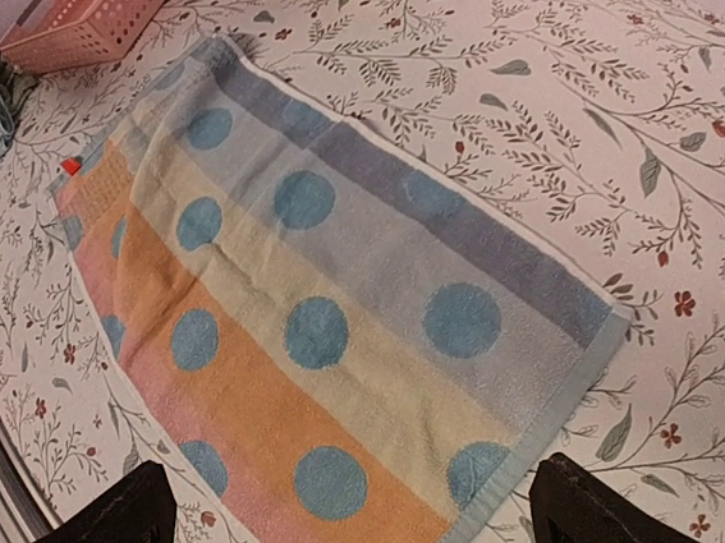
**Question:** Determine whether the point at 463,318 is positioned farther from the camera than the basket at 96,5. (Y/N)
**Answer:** N

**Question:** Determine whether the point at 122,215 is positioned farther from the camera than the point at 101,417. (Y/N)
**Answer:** Y

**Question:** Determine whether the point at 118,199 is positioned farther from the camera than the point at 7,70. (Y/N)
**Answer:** N

